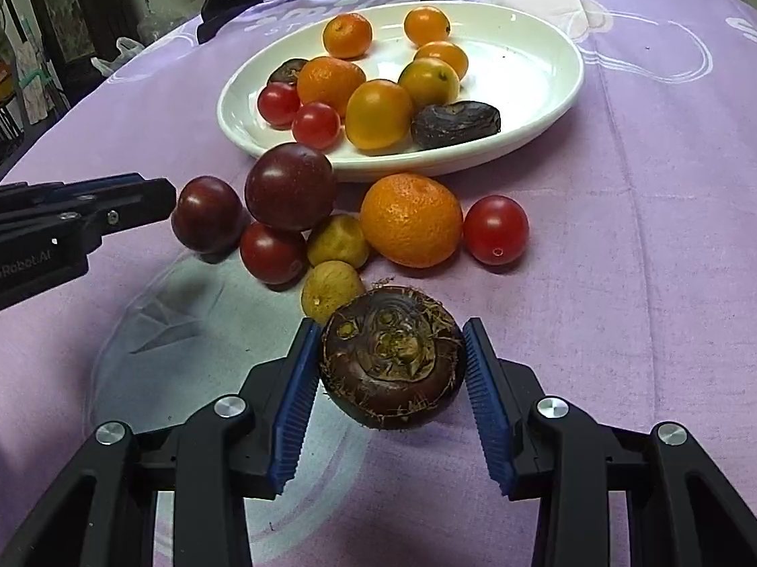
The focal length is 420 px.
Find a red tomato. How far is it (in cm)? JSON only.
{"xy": [497, 223], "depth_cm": 16.5}
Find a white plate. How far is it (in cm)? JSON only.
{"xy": [526, 68], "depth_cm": 28.4}
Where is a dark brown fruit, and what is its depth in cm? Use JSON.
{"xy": [392, 356], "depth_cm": 10.2}
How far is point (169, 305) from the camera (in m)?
0.19
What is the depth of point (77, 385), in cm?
16.1
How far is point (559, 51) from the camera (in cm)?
26.4
